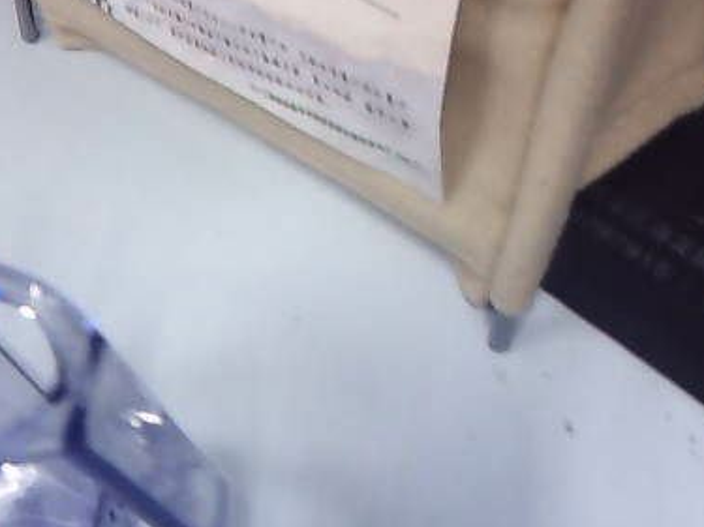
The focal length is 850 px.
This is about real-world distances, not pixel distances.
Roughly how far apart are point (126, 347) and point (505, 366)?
0.299ft

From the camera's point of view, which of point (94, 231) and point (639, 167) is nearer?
point (639, 167)

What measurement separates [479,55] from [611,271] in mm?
61

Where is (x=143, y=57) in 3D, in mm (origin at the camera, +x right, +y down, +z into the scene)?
(-58, -57, 239)

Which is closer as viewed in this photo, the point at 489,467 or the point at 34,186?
the point at 489,467

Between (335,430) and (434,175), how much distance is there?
5.8 centimetres

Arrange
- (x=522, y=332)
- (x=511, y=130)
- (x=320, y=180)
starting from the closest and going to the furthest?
(x=511, y=130) < (x=522, y=332) < (x=320, y=180)

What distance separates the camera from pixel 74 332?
0.105 metres

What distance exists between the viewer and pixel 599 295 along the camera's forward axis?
187 millimetres

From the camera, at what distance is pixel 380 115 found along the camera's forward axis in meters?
0.176

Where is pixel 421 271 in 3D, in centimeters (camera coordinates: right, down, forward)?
(1.6, 0.2, 20.1)

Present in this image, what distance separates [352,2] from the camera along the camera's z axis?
0.165 m

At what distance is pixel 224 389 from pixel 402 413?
0.042 meters

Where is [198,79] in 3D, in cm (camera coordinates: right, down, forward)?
(-4.0, -4.8, 22.5)

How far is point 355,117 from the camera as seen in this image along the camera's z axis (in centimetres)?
18.3

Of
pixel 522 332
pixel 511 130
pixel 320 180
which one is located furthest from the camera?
pixel 320 180

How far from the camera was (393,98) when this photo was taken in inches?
6.67

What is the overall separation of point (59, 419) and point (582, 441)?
4.33 inches

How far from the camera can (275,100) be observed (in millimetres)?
201

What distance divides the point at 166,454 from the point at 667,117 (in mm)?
112

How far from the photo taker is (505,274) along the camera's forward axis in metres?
0.170

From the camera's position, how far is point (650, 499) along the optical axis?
0.163m

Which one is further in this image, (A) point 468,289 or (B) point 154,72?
(B) point 154,72
